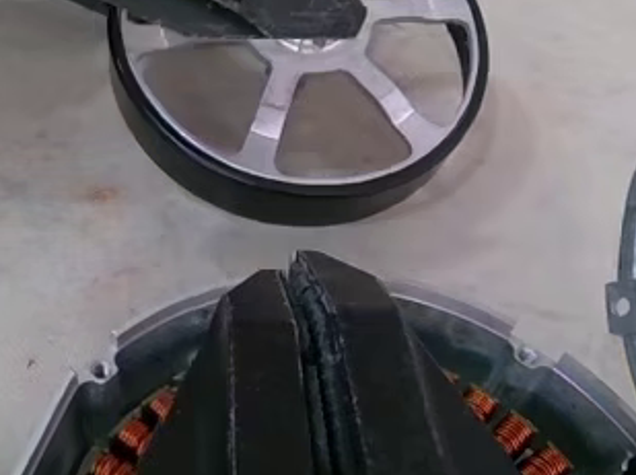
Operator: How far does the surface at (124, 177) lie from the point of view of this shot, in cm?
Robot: 17.8 cm.
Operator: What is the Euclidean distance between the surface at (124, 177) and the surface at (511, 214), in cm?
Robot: 8.6 cm.
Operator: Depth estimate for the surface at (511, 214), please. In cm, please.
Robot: 18.6 cm.
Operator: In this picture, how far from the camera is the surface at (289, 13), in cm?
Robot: 14.7 cm.
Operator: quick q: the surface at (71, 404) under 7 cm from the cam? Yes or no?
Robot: No.
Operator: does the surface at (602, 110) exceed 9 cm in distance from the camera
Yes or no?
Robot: Yes.
